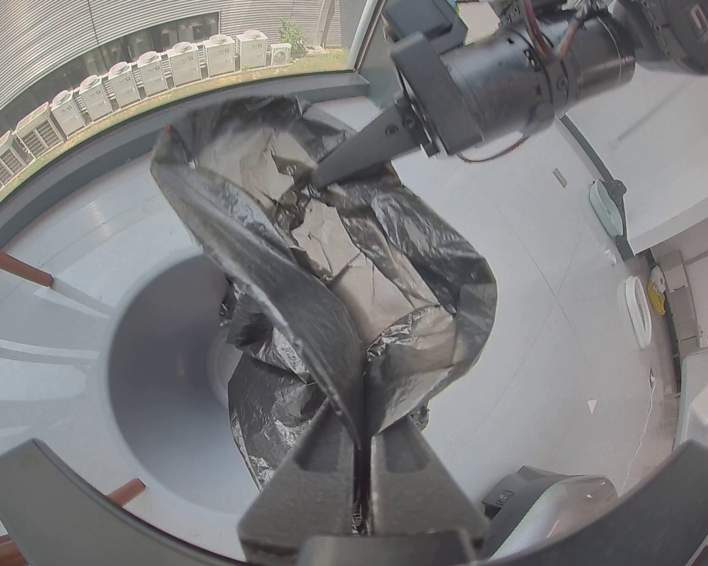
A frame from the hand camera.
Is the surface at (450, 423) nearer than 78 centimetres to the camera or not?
Yes
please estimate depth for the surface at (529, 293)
It's roughly 60.8 centimetres from the lens.
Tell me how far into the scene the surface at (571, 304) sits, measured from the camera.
It's about 68.1 centimetres away.
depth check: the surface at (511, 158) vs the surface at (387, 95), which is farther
The surface at (511, 158) is the more distant one.
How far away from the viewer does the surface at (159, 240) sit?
Its depth is about 36.1 centimetres.
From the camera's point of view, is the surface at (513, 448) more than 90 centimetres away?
No
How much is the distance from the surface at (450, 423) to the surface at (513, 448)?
That's roughly 23.3 centimetres.
